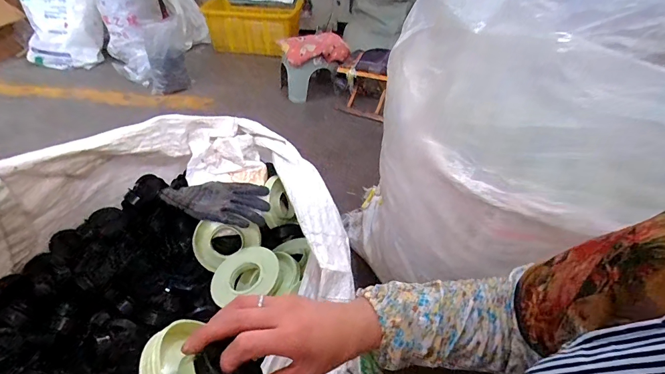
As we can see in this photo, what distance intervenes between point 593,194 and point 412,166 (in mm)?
262

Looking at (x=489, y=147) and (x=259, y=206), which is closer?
(x=489, y=147)

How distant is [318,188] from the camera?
29.14 inches

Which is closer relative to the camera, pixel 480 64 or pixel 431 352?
pixel 431 352

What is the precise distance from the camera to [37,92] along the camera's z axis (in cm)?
230.9

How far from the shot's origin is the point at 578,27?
2.454 feet

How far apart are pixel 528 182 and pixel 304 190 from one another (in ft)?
1.258

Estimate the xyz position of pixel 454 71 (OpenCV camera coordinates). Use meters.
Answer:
(0.164, -0.155, 0.501)

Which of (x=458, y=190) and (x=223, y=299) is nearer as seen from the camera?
(x=458, y=190)

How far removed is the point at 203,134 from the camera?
819 mm

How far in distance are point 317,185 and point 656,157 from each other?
0.515 m

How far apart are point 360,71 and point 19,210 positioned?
1847 millimetres

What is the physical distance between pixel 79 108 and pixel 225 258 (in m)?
2.265

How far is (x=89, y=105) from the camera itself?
2.408 meters

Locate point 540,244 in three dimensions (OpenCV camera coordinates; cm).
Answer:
(28.6, 7.9, 51.4)

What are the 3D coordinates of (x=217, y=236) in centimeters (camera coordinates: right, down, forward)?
(-23.3, 10.0, 75.8)

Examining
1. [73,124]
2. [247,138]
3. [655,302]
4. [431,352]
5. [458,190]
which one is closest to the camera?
[655,302]

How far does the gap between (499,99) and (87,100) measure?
2660mm

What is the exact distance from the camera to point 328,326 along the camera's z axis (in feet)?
1.099

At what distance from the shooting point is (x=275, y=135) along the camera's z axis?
848 millimetres

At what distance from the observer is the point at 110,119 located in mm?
2449

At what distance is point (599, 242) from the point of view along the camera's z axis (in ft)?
1.066

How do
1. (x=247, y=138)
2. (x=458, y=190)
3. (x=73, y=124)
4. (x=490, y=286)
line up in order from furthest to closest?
(x=73, y=124) > (x=247, y=138) > (x=458, y=190) > (x=490, y=286)
